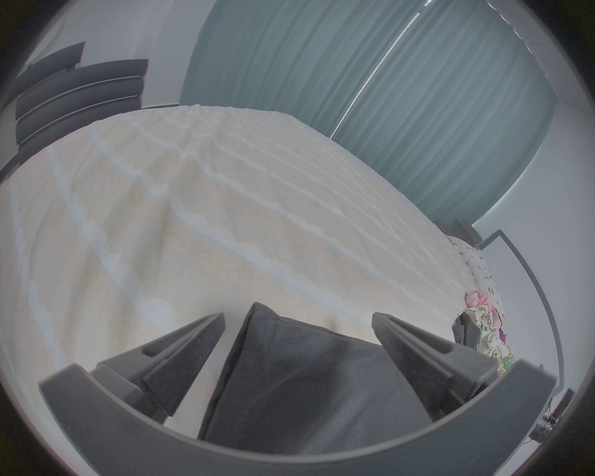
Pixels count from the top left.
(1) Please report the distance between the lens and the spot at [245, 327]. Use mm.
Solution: The camera is 94 mm from the spot at [245, 327].
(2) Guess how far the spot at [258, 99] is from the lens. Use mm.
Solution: About 1087 mm.
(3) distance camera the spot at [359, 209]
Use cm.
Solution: About 32.5 cm from the camera.
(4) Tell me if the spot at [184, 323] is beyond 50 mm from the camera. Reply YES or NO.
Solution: YES
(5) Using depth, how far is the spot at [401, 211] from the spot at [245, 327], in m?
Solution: Approximately 0.650 m.
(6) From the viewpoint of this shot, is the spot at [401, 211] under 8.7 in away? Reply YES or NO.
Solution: NO
